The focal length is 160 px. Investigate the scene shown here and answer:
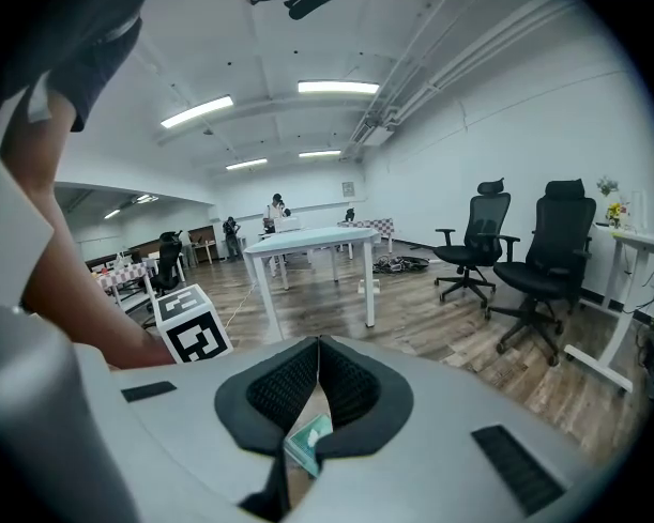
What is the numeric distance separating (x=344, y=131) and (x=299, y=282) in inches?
165.40

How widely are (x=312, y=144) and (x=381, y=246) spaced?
368.1 cm

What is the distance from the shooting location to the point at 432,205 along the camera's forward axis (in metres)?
2.808

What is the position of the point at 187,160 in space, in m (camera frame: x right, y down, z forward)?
(-4.027, -2.905, 3.254)

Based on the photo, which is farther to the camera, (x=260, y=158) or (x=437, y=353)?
(x=260, y=158)

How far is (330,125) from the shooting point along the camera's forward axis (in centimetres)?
336.5

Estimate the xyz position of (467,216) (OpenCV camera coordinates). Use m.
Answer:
(2.287, -0.707, 2.104)

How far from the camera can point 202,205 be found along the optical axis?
172.89 inches

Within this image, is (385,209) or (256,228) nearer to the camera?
(385,209)

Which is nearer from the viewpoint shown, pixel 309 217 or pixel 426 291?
pixel 426 291

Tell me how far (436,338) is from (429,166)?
3.181 meters

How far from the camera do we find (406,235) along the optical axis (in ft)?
12.715

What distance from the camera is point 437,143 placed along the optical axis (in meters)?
2.224

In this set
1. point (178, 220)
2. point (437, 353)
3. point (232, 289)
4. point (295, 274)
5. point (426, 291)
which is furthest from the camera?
point (178, 220)

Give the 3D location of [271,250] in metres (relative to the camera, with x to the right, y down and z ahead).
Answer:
(-0.333, -0.063, 0.929)

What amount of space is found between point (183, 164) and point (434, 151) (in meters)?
6.128

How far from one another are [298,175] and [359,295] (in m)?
4.767

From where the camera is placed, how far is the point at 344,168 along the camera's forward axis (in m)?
5.140

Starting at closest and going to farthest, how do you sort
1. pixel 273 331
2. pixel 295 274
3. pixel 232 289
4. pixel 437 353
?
pixel 437 353 → pixel 273 331 → pixel 232 289 → pixel 295 274

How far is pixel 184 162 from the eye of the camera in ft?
10.259

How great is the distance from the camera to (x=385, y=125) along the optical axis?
274.3 cm

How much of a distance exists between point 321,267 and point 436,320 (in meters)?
2.121

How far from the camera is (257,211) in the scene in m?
5.031
